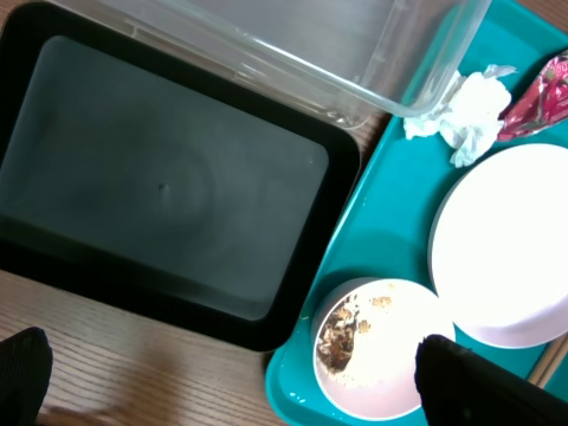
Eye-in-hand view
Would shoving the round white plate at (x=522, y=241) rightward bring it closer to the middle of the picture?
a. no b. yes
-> a
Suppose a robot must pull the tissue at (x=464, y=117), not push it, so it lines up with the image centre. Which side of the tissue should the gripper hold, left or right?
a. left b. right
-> a
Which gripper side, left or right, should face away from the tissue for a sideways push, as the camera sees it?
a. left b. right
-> a
